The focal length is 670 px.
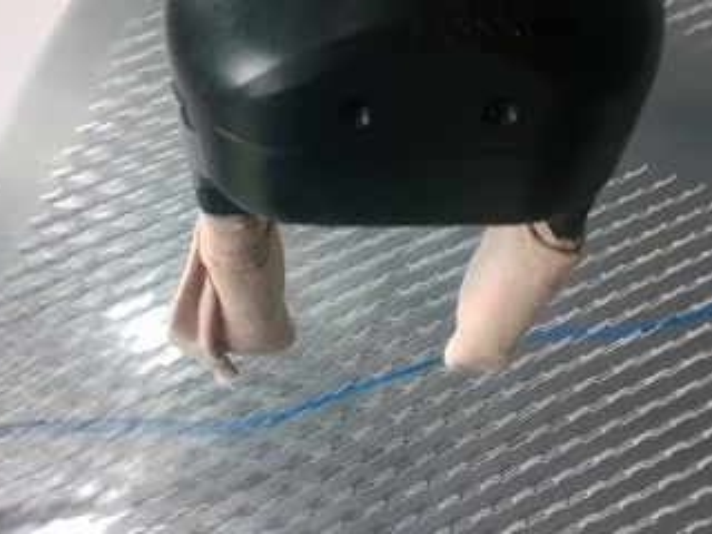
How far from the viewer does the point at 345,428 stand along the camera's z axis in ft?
1.350

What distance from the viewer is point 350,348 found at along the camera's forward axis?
0.428 m

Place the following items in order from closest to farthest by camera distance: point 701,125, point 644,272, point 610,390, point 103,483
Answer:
point 103,483 → point 610,390 → point 644,272 → point 701,125

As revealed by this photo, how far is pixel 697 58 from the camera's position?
51.3 cm

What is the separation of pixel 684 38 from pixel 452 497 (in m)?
0.379

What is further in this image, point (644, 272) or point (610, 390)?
point (644, 272)

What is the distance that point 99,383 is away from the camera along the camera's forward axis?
0.416 meters

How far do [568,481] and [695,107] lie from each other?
0.934 ft

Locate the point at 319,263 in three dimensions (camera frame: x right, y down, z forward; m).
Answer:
(-0.024, -0.002, 0.447)

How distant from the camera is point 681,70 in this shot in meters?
0.509

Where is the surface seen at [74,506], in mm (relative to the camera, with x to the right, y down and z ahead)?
(-166, 141, 392)

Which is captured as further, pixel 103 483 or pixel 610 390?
pixel 610 390

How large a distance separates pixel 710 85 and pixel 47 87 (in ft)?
1.571

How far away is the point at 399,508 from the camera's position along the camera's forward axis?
0.397 m

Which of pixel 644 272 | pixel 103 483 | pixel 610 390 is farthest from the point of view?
pixel 644 272

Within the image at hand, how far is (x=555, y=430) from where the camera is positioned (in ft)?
1.360

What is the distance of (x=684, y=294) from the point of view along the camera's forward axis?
17.63 inches

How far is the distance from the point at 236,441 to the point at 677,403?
27.2cm

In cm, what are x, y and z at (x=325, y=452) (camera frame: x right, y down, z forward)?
(-1.8, 11.3, 40.6)

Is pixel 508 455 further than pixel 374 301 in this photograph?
No

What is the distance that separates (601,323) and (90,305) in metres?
0.330

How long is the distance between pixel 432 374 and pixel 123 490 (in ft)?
0.655

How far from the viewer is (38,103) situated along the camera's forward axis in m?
0.479
